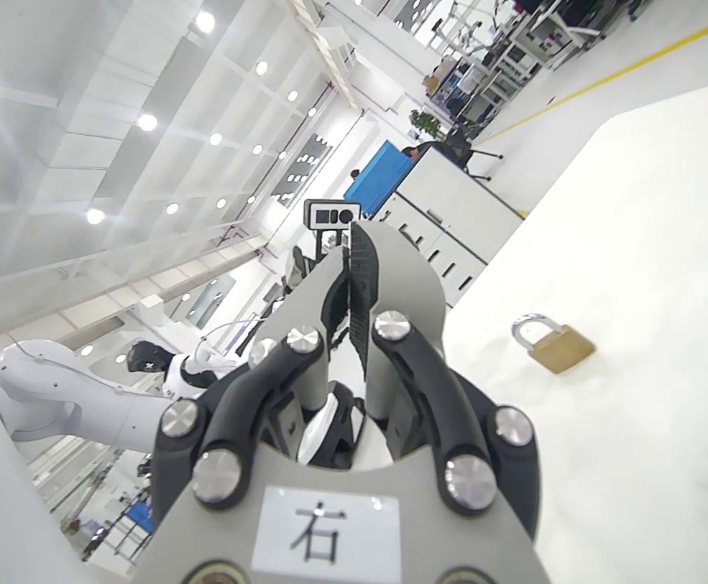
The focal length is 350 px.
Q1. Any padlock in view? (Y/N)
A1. Y

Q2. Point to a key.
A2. I'd need a view that shows the key, and this one doesn't.

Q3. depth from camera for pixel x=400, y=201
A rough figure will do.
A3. 2.3m

